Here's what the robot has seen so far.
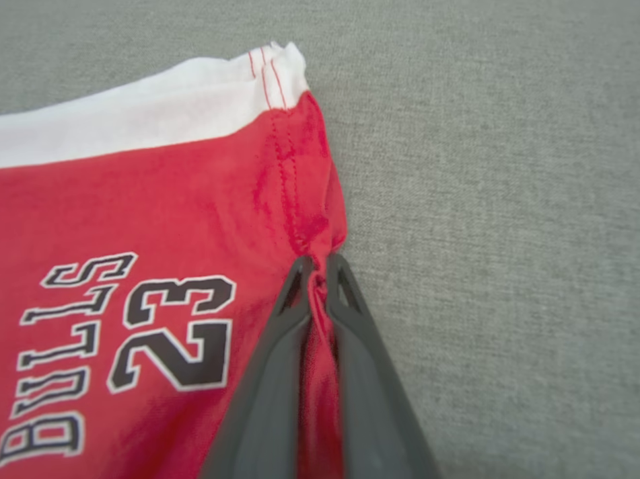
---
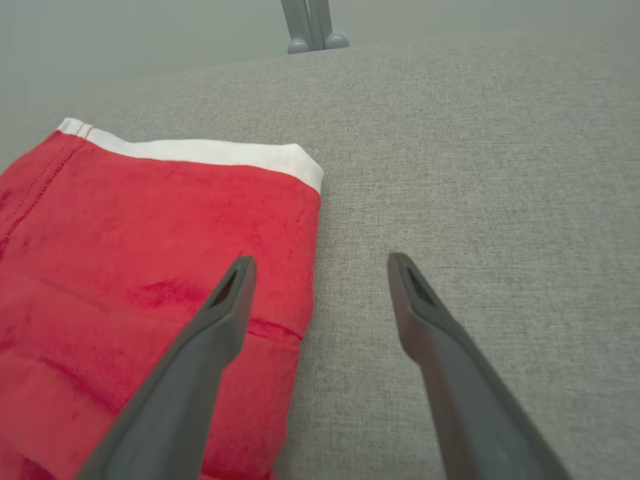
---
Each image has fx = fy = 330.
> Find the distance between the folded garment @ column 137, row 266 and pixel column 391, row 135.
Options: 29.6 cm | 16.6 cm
16.6 cm
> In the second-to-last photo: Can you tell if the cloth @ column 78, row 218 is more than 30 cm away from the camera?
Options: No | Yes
No
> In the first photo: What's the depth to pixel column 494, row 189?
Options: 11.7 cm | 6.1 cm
11.7 cm
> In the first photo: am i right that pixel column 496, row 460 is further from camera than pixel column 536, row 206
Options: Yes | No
No
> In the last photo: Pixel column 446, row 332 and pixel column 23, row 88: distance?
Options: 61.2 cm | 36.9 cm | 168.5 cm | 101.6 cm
101.6 cm
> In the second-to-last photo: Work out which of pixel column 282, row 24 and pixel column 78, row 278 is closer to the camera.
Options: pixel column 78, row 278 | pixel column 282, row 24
pixel column 78, row 278
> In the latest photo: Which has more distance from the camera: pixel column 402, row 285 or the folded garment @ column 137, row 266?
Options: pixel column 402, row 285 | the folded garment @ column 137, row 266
the folded garment @ column 137, row 266
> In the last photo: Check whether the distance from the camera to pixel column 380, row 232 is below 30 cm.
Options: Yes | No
Yes
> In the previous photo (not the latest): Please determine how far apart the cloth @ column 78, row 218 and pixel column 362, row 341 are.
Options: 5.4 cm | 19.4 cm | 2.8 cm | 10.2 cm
10.2 cm
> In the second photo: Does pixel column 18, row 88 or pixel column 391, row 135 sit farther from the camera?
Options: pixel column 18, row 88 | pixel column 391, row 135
pixel column 18, row 88
